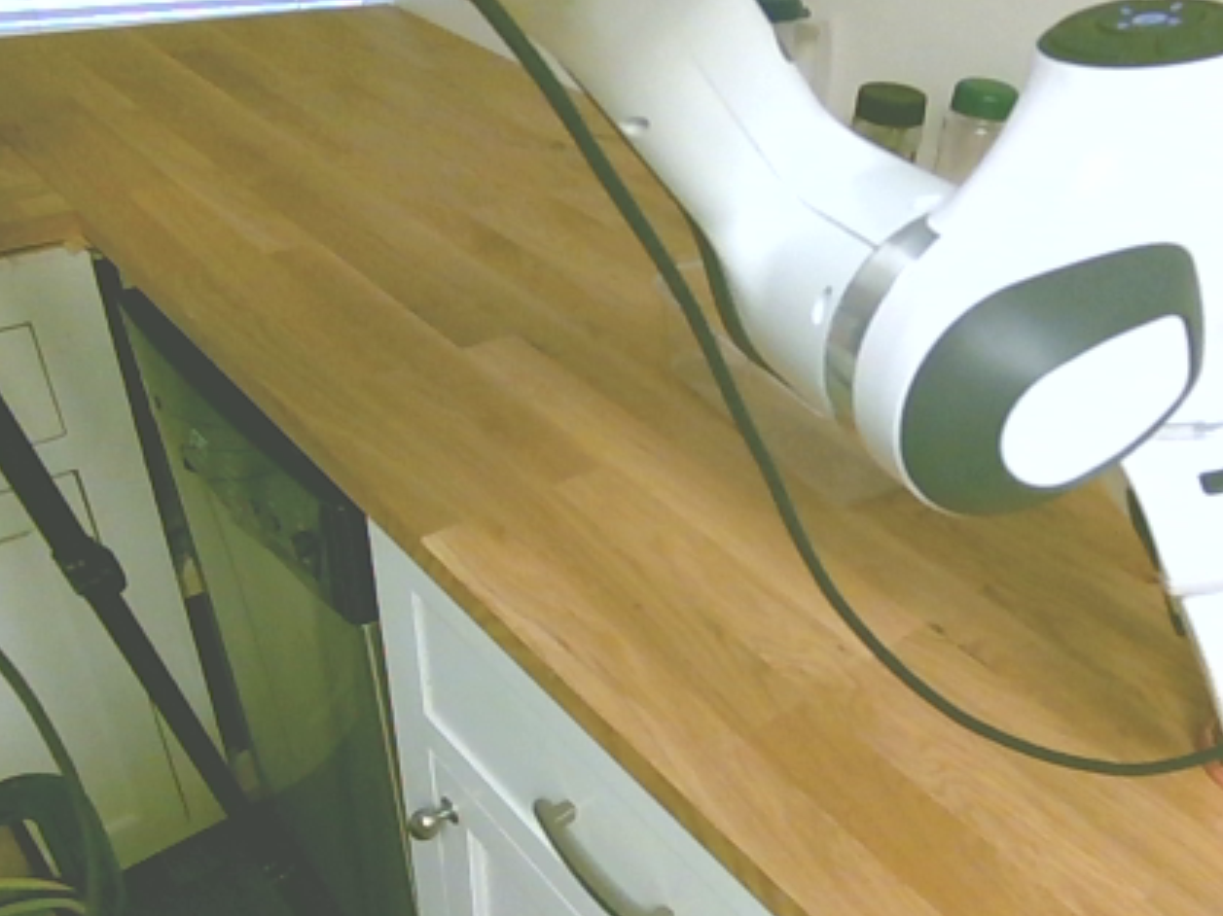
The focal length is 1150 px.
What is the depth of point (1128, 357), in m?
0.347
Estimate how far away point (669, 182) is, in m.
0.405
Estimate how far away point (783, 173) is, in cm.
41.3
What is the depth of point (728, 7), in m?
0.366
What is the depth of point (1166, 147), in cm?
33.9
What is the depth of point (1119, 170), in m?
0.341
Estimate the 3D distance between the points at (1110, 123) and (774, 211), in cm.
12.6
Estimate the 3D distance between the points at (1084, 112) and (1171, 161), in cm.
3.0
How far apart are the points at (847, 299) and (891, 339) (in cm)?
3.0
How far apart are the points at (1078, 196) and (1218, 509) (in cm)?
12.9
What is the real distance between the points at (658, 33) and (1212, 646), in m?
0.282
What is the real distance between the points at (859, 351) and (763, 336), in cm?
7.7
